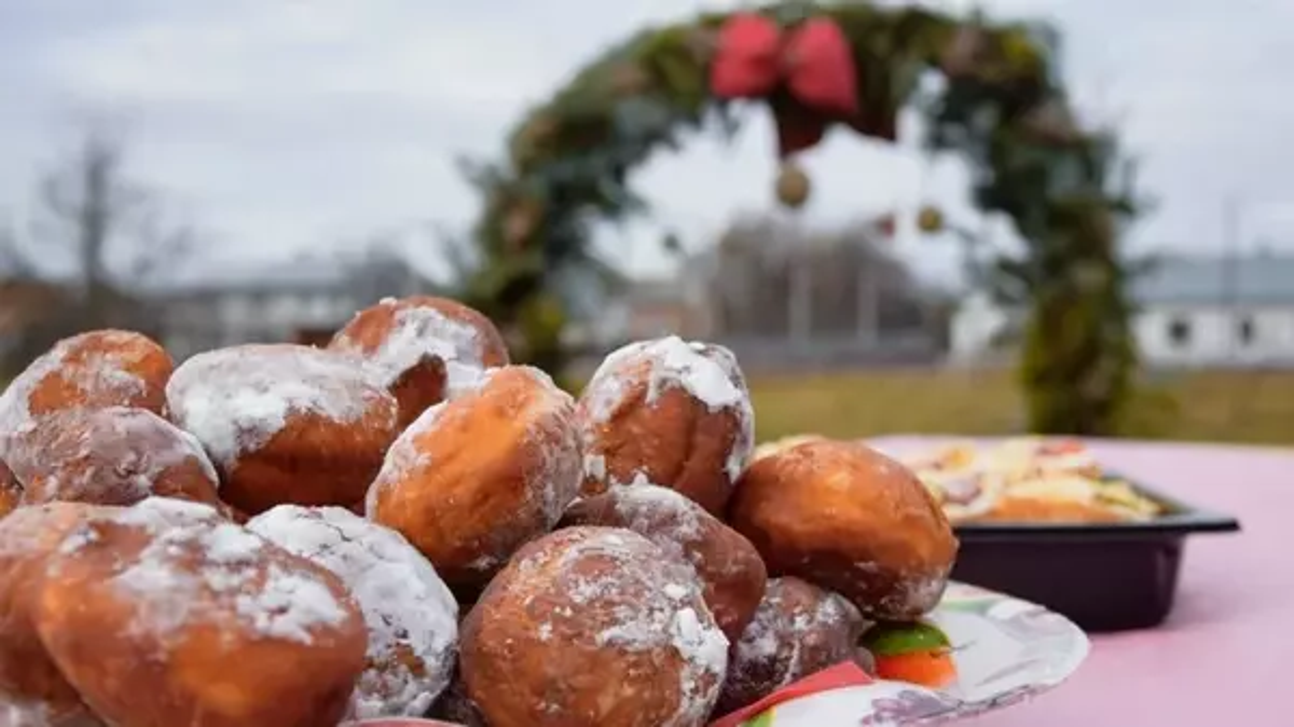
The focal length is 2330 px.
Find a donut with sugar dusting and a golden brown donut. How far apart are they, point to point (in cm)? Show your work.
Donut with sugar dusting: pixel (285, 423), depth ~ 80.2 cm
Golden brown donut: pixel (848, 527), depth ~ 86.1 cm
Gap in the image plane ~ 20.3 cm
Depth gap = 86.1 - 80.2 = 5.9 cm
Straight-line distance = sqrt(gap in the image plane**2 + depth gap**2) = sqrt(20.3**2 + 5.9**2) = 21.1 cm
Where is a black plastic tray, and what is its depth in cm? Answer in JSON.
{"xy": [1090, 564], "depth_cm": 109.1}
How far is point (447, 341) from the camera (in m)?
0.883
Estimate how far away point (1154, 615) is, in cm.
110.1
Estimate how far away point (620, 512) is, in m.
0.818
